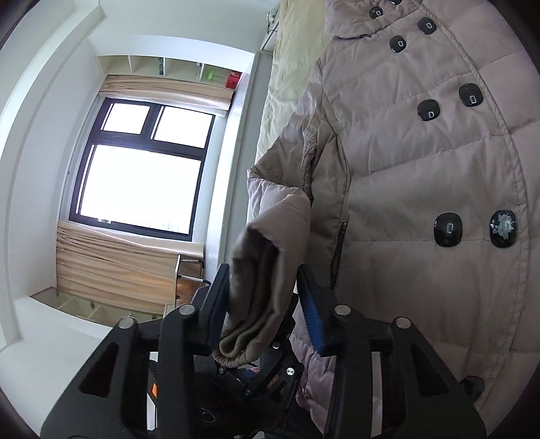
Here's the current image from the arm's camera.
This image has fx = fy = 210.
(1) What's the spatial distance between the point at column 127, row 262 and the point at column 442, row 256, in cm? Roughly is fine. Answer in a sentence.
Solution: The point at column 442, row 256 lies at a distance from the point at column 127, row 262 of about 220 centimetres.
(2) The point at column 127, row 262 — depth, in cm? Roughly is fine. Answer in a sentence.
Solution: The camera sees the point at column 127, row 262 at a depth of 170 centimetres.
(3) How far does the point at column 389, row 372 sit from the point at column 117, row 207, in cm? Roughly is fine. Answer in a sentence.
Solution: As the crow flies, the point at column 117, row 207 to the point at column 389, row 372 is 256 centimetres.
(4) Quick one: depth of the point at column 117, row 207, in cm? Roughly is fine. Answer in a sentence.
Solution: The distance between the lens and the point at column 117, row 207 is 195 centimetres.
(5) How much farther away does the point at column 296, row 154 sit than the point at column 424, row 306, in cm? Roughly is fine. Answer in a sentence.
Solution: The point at column 296, row 154 is more remote from the camera than the point at column 424, row 306 by 23 centimetres.
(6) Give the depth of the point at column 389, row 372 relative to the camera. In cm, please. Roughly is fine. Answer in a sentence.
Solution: The range from the camera to the point at column 389, row 372 is 5 centimetres.
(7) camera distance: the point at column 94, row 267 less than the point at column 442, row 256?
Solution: Nope.
